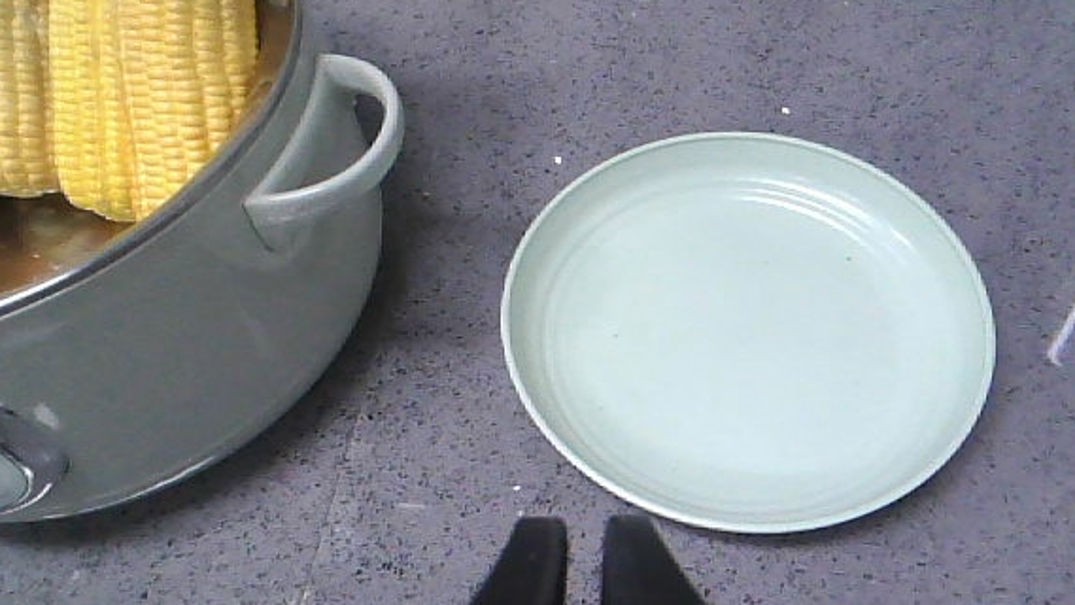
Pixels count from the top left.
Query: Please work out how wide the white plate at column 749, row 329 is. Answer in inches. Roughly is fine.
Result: 8
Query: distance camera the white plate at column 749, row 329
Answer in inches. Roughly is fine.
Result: 16
